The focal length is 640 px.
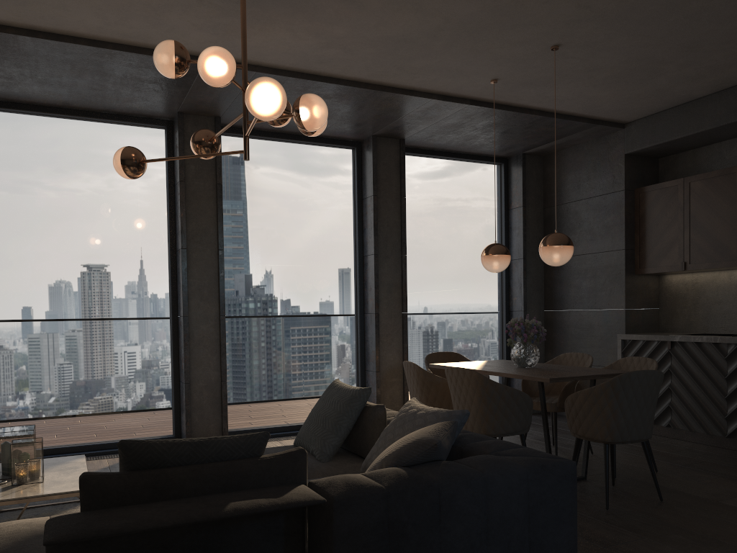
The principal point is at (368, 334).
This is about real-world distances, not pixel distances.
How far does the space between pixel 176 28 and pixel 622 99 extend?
12.4 feet

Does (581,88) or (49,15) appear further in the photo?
(581,88)

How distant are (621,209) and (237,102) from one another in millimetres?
3872

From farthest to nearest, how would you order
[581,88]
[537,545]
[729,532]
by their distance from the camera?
[581,88]
[729,532]
[537,545]

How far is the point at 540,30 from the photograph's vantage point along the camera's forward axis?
422 cm

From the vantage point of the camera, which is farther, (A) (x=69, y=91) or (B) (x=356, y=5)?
(A) (x=69, y=91)

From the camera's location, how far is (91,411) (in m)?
5.63

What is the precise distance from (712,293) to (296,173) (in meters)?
4.21

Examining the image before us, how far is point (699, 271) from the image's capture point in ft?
19.9

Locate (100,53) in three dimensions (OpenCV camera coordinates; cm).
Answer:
(-184, -192, 435)

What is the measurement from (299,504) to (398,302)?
4652 mm

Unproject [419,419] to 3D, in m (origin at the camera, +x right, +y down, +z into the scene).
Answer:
(0.25, 0.41, 3.11)

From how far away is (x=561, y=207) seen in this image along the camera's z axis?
719 cm

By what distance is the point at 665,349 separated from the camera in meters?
5.92

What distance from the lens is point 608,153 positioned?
21.5ft

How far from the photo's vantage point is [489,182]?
24.4 feet

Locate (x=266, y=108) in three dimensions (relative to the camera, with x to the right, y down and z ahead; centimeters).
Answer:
(-46, -101, 284)

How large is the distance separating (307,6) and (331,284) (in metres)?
3.12

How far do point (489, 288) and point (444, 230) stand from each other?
0.89 m

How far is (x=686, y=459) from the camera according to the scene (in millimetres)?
5042

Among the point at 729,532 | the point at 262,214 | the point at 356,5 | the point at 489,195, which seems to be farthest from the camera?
the point at 489,195

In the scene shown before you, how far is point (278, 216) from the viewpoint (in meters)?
6.33

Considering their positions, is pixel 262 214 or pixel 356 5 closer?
pixel 356 5
